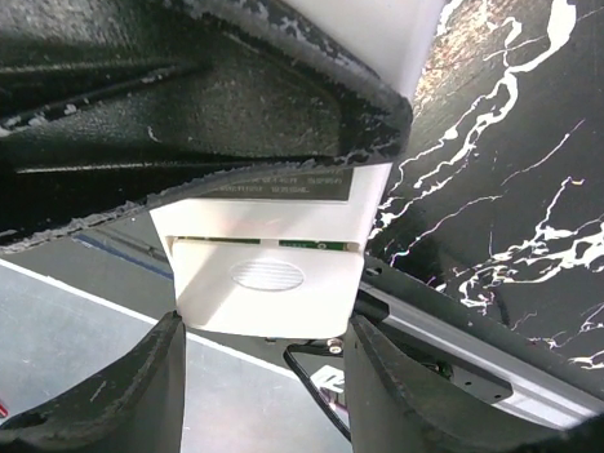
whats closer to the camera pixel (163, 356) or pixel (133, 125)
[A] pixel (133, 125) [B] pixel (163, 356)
[A] pixel (133, 125)
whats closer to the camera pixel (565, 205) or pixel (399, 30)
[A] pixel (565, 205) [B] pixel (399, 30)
[B] pixel (399, 30)
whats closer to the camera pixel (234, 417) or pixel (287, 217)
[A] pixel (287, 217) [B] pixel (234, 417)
[A] pixel (287, 217)
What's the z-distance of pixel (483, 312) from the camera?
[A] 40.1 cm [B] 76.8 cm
[A] 40.1 cm
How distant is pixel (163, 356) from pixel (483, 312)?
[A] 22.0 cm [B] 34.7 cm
[B] 34.7 cm
